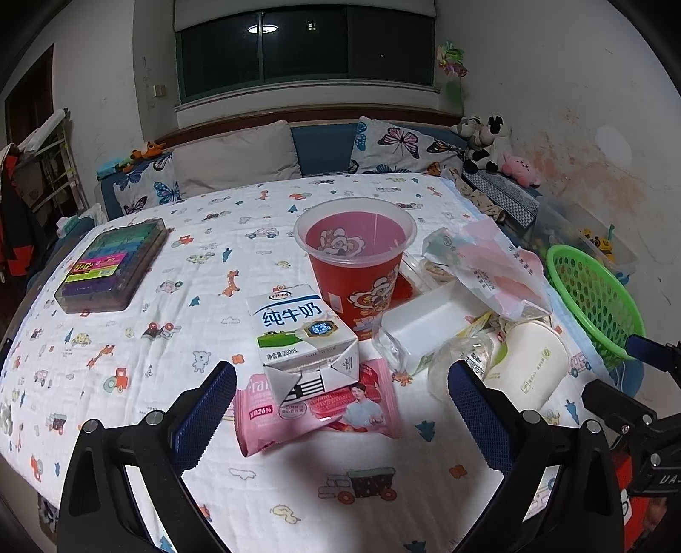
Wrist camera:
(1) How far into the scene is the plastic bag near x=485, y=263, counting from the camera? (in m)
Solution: 0.190 metres
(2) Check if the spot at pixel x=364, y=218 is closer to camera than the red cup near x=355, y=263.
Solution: No
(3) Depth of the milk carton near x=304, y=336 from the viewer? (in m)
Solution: 0.172 metres
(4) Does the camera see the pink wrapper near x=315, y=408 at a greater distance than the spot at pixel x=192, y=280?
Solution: No
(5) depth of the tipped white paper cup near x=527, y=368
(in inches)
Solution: 6.1 inches
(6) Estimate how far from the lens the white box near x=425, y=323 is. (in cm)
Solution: 26.2 centimetres
